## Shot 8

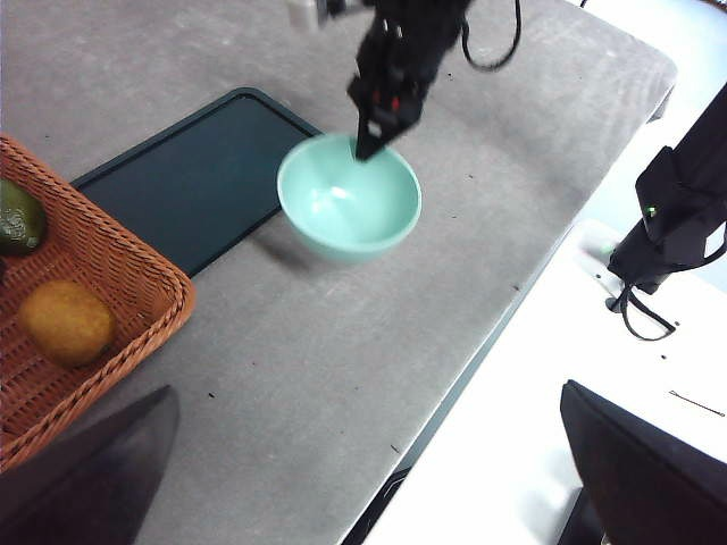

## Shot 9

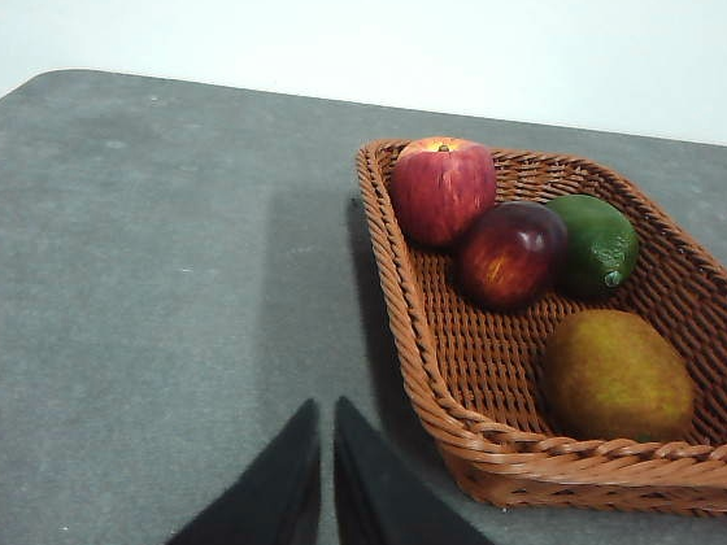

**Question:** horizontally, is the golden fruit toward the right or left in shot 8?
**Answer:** left

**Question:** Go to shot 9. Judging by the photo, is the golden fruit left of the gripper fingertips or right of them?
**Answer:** right

